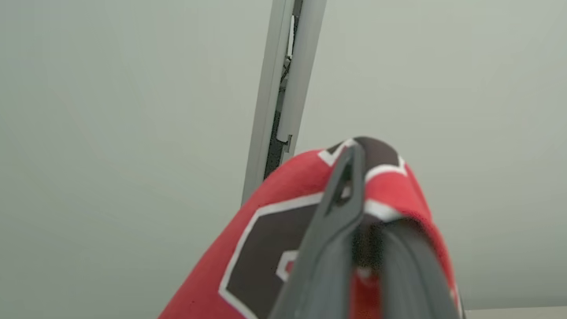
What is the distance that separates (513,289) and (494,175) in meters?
0.378

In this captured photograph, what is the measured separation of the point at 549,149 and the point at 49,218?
0.931m

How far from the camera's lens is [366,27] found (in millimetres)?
590

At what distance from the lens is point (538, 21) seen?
59.7 cm

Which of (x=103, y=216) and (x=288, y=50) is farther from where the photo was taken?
(x=103, y=216)

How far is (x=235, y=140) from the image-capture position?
2.174ft

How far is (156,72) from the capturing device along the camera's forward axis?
0.600 m

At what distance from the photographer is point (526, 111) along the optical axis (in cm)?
68.0

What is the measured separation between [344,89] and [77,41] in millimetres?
382

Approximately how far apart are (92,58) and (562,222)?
3.326 ft

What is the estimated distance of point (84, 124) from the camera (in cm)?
62.3

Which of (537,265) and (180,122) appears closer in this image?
(180,122)

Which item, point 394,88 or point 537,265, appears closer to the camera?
point 394,88

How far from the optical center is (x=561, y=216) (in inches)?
32.21

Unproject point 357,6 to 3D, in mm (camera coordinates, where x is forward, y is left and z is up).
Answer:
(574, -112, 238)

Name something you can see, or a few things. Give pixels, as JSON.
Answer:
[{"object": "numbered garment", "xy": [244, 297]}]

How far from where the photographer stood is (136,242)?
2.379ft

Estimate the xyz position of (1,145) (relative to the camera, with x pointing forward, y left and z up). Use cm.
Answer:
(62.3, 39.4, 2.2)
